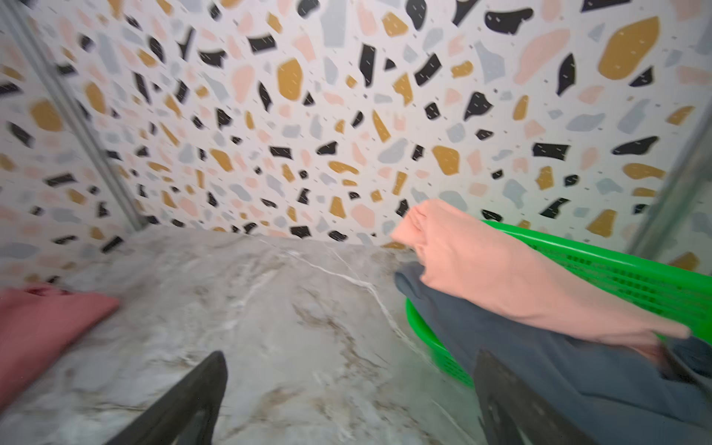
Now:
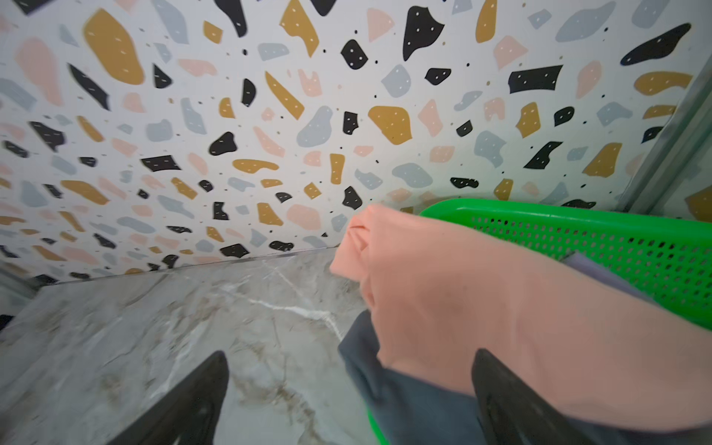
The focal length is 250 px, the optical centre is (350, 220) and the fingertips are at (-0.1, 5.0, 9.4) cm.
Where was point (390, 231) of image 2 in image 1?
[442, 213]
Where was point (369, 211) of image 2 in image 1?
[427, 203]
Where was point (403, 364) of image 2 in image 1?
[437, 282]
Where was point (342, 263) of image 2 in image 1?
[400, 232]
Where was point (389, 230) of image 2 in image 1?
[441, 213]
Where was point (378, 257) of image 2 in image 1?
[431, 226]
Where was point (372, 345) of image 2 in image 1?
[418, 273]
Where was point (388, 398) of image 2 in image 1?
[425, 299]
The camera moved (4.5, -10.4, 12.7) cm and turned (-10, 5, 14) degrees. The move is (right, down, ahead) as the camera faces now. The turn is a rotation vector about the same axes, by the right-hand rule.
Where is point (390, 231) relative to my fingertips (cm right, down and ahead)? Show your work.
In image 1: (442, 213)
Lens distortion: small
Corrected for the turn = (442, 213) rotated by (10, -5, -14) degrees = (411, 150)
Shift in y = 150 - 231 = -81 px
Pixels from centre = 150 - 220 = -70 px
Depth = (focal length * move down - pixels from centre * move ahead) / shift = (250 * (-10.4) - (-70) * 12.7) / (-81) = (-2600 - (-889)) / (-81) = -1711 / (-81) = 21.1 cm
Right of the camera = (x - centre x) * depth / focal length = (390 - 350) * 21.1 / 250 = 3.4 cm
Down from the camera = (y - centre y) * depth / focal length = (231 - 220) * 21.1 / 250 = 0.9 cm
Offset = (right, down, depth) - fingertips = (3.4, 0.9, 21.1) - (-0.1, 5.0, 9.4) = (3.5, -4.1, 11.7) cm
Would closing now pinch that exact spot? no
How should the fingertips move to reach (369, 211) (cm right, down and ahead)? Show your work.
In image 1: (427, 203)
Lens distortion: small
Corrected for the turn = (427, 203) rotated by (10, -5, -14) degrees = (394, 144)
Shift in y = 144 - 211 = -67 px
Pixels from centre = 144 - 220 = -76 px
Depth = (focal length * move down - pixels from centre * move ahead) / shift = (250 * (-10.4) - (-76) * 12.7) / (-67) = (-2600 - (-965.2)) / (-67) = -1634.8 / (-67) = 24.4 cm
Right of the camera = (x - centre x) * depth / focal length = (369 - 350) * 24.4 / 250 = 1.9 cm
Down from the camera = (y - centre y) * depth / focal length = (211 - 220) * 24.4 / 250 = -0.9 cm
Offset = (right, down, depth) - fingertips = (1.9, -0.9, 24.4) - (-0.1, 5.0, 9.4) = (2.0, -5.9, 15.0) cm
Would closing now pinch that exact spot? no
